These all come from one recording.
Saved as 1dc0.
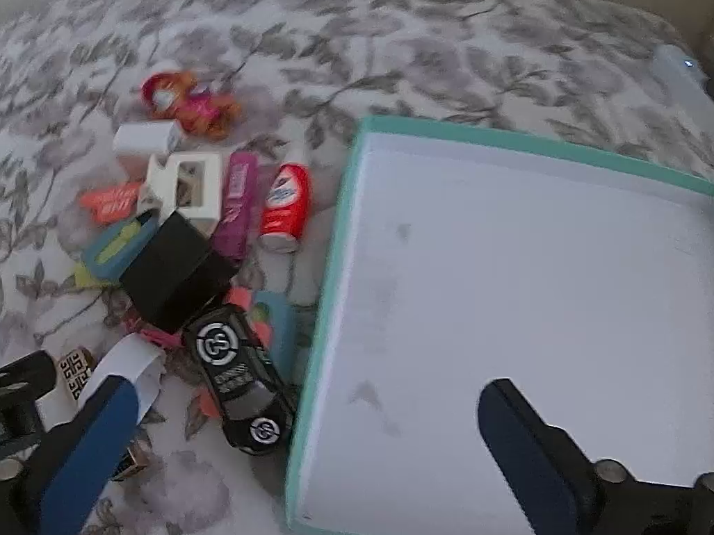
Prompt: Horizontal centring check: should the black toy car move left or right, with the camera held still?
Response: Right

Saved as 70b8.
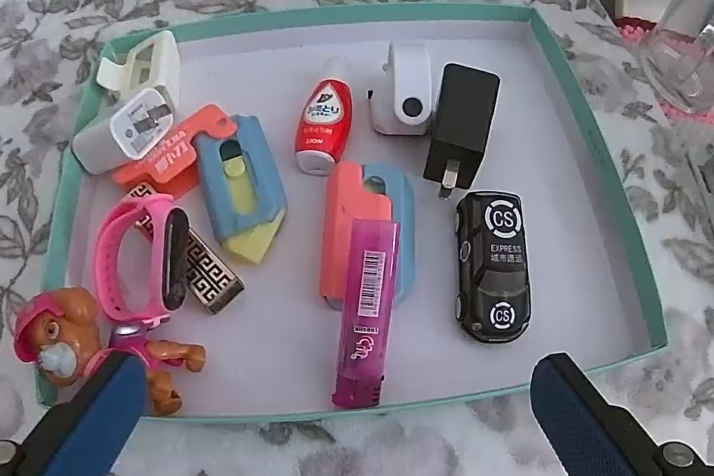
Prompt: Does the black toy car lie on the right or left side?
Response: Right

